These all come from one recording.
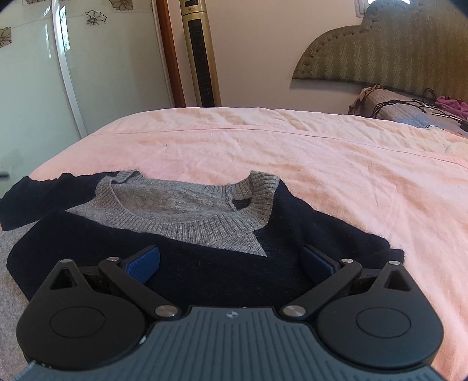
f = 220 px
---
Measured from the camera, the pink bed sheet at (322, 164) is 247 mm away.
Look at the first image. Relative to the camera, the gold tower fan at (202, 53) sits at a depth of 902 mm.
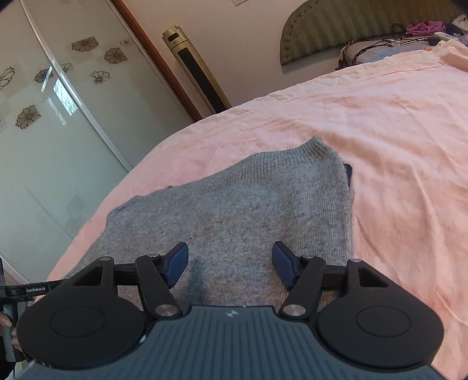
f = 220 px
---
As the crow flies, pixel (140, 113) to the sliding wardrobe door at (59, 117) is 534 mm.
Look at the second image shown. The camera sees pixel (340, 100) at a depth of 328 mm.
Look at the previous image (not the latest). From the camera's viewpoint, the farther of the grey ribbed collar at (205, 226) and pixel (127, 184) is pixel (127, 184).
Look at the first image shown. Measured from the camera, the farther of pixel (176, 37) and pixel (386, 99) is pixel (176, 37).
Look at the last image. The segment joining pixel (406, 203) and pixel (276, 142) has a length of 233 mm.
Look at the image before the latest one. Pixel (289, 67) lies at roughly 991 mm from the camera.
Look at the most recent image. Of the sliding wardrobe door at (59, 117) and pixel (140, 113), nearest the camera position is the sliding wardrobe door at (59, 117).
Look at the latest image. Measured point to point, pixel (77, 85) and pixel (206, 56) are 823 mm apart.
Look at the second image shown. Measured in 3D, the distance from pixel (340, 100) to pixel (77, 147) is 1004 mm.
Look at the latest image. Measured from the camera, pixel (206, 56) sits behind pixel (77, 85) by 395 mm.
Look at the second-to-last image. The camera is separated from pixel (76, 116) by 673 mm.
